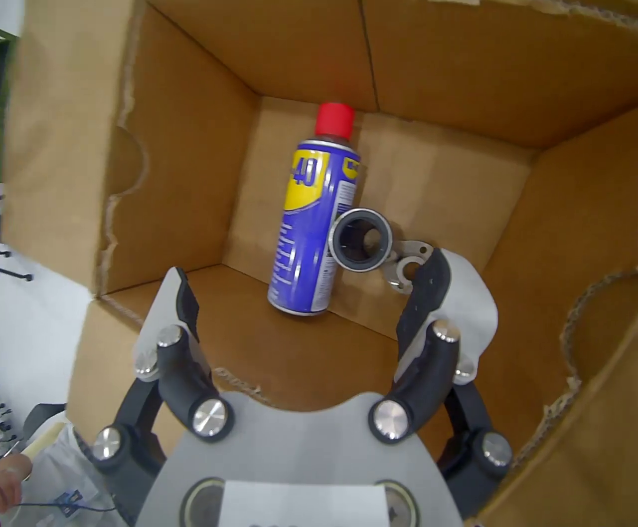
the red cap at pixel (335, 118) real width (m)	0.033
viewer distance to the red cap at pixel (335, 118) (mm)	207
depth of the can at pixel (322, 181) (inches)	7.9
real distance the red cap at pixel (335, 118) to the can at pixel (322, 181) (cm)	6.1
